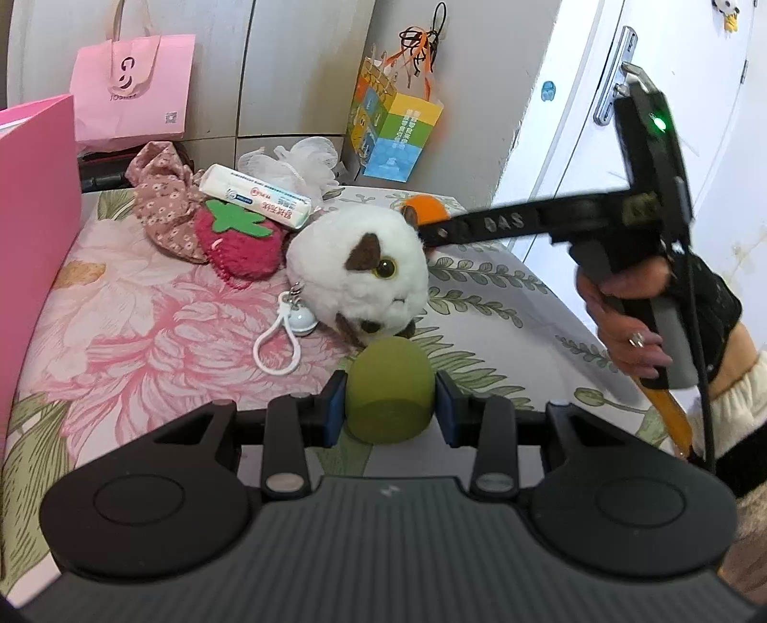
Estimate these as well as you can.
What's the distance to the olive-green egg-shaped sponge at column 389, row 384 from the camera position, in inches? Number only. 5.2
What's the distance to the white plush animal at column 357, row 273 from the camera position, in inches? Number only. 6.5
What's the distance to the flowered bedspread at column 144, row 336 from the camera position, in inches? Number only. 6.5
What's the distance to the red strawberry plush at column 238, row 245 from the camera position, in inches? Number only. 8.1
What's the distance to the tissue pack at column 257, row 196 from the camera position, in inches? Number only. 8.7
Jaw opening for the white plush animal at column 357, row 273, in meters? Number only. 0.069
